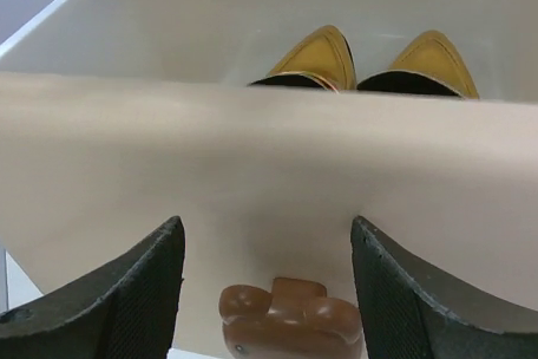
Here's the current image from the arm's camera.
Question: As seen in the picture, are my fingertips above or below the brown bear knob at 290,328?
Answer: above

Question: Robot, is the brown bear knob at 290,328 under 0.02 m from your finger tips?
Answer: no

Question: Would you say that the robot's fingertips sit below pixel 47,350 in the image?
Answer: no

